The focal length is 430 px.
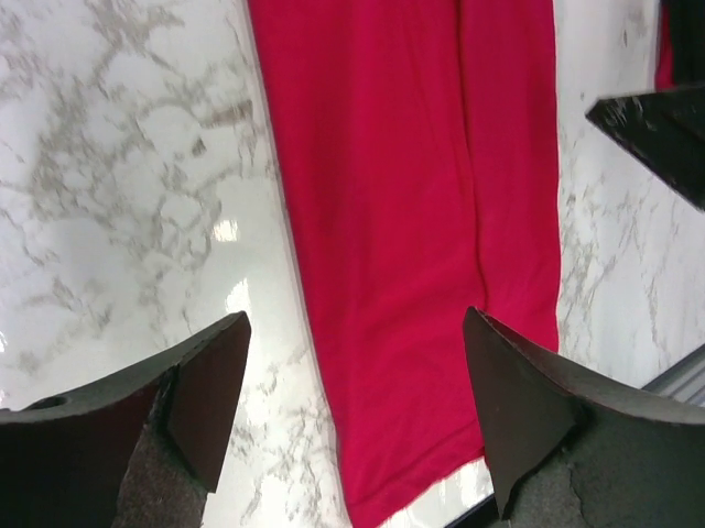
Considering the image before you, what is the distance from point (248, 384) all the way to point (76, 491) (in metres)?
0.161

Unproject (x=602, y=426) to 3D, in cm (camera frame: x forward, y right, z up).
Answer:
(6.5, 3.7, -2.4)

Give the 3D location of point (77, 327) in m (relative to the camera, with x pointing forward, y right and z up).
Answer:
(0.174, -0.115, -0.025)

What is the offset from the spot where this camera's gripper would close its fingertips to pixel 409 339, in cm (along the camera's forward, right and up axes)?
(12.2, 3.3, -2.8)

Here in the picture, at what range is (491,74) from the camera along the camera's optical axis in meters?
0.273

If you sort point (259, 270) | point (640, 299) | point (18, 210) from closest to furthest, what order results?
point (18, 210)
point (259, 270)
point (640, 299)

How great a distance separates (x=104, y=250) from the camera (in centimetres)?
17.6

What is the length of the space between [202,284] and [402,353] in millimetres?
131

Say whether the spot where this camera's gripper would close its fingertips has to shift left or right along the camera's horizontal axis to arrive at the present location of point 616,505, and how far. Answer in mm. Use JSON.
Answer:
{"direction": "right", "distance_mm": 40}

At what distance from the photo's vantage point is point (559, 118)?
329 mm

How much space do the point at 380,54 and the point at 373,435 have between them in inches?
8.66

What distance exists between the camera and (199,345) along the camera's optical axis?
0.107m

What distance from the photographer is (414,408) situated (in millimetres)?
283

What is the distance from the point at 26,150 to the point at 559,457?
0.194 meters

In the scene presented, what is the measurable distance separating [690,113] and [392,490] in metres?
0.269

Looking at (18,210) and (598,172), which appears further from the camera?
(598,172)

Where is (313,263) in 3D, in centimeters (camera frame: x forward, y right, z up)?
(22.6, -2.4, 0.1)

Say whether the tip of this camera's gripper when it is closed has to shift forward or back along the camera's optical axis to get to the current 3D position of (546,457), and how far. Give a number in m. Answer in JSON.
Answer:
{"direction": "back", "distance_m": 0.065}

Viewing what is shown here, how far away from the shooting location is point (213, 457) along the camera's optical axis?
11.2 cm

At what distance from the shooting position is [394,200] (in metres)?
0.248

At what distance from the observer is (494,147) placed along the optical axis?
285mm

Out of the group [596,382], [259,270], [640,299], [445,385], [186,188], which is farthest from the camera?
[640,299]

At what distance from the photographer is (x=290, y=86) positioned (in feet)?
0.673

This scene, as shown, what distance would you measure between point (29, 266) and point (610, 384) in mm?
193

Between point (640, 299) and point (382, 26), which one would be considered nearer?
point (382, 26)

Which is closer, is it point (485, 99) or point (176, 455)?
point (176, 455)

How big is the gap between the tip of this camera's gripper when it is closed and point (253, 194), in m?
0.092
